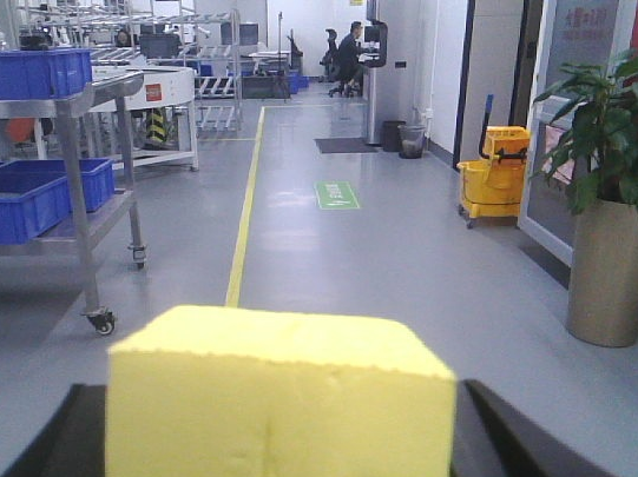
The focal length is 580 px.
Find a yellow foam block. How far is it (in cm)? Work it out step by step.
Pixel: (282, 442)
Endpoints: (105, 435), (452, 435)
Size in pixels = 452 - 105 = 347 px
Real size ≈ 5.3 cm
Depth = focal length * real size / size in pixels = 580 * 5.3 / 347 = 8.9 cm
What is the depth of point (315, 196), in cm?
393.2
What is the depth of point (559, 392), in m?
1.80
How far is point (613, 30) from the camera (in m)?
2.20
